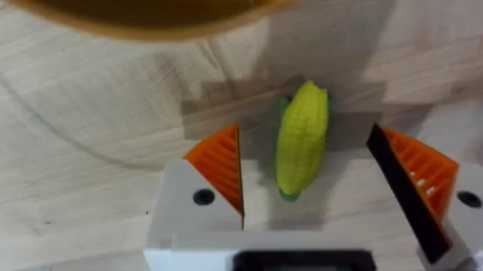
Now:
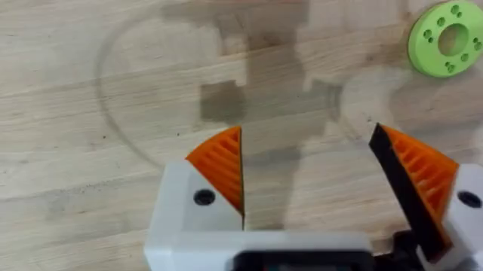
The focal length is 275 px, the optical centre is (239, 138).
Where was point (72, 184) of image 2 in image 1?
out of view
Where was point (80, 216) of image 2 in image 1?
out of view
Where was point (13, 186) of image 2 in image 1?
out of view
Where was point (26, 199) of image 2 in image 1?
out of view
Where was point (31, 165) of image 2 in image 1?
out of view
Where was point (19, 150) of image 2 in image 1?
out of view
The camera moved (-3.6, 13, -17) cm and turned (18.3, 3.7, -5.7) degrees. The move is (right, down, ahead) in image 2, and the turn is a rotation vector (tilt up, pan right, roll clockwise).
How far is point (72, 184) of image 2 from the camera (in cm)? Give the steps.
Match in image 1: out of view, so can't triangulate
Estimated depth ≈ 37.0 cm
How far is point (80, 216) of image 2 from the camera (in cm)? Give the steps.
Match in image 1: out of view, so can't triangulate
Estimated depth ≈ 38.2 cm
